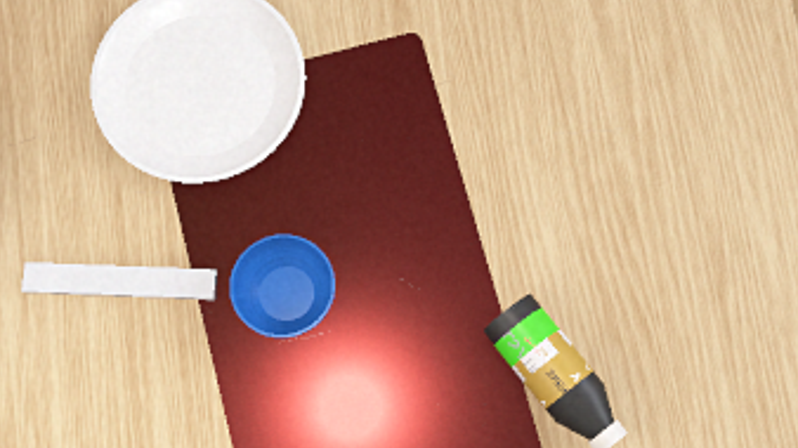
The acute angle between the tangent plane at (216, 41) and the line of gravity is 90°.
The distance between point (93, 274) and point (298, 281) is 6.9 inches.
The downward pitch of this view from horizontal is 75°.
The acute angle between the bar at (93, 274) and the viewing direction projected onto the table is 83°.
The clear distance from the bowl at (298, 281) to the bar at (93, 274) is 1.0 inches.
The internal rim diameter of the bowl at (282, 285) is 3.2 inches.
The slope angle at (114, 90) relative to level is 21°.
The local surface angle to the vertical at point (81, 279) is 89°.
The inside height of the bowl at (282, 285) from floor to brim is 1.3 inches.
